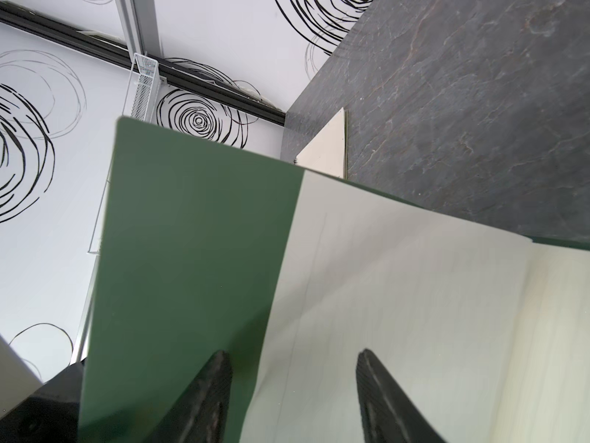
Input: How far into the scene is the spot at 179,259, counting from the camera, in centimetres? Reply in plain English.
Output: Looking through the camera, the spot at 179,259 is about 9.2 cm away.
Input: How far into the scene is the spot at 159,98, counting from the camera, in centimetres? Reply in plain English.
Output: Looking through the camera, the spot at 159,98 is about 68.7 cm away.
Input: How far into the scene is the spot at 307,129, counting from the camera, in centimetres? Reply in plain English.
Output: Looking through the camera, the spot at 307,129 is about 58.4 cm away.
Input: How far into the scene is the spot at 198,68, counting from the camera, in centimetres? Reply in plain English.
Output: Looking through the camera, the spot at 198,68 is about 70.3 cm away.
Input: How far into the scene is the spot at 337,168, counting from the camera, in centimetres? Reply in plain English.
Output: Looking through the camera, the spot at 337,168 is about 41.6 cm away.
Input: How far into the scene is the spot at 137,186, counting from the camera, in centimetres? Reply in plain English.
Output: Looking through the camera, the spot at 137,186 is about 8.4 cm away.
